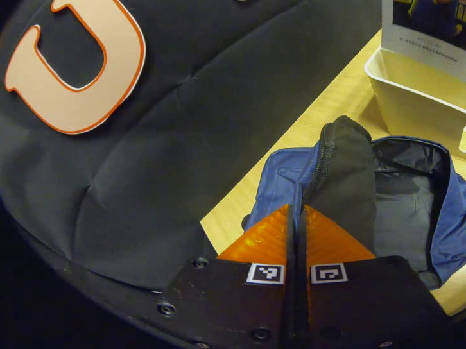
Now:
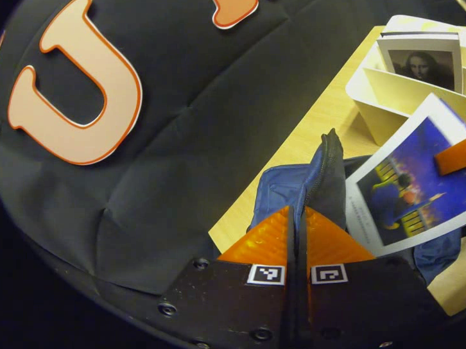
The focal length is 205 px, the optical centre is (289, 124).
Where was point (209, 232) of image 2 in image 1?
[201, 222]
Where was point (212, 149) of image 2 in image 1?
[213, 127]
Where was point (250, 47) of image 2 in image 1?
[264, 22]
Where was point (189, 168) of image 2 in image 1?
[185, 147]
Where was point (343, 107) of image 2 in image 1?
[354, 95]
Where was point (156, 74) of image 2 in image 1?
[164, 38]
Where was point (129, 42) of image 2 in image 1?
[140, 4]
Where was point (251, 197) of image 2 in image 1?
[250, 185]
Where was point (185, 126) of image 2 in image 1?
[187, 98]
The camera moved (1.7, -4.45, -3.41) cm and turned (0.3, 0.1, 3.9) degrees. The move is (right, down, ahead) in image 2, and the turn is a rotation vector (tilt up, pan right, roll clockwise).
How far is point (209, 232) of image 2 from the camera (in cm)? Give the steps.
Same point in image 1: (201, 222)
Lens distortion: too large to triangulate
Depth ≈ 54.5 cm
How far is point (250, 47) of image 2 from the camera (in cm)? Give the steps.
Same point in image 1: (264, 22)
Lens distortion: too large to triangulate
Depth ≈ 41.6 cm
